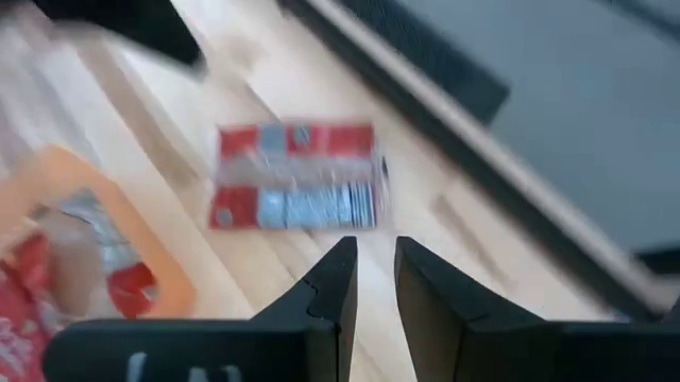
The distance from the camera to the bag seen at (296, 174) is 14 in.
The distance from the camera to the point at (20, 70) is 17 in.
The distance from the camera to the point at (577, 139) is 51 in.
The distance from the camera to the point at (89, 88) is 16 in.
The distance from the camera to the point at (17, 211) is 13 in.
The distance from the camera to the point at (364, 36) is 15 in.
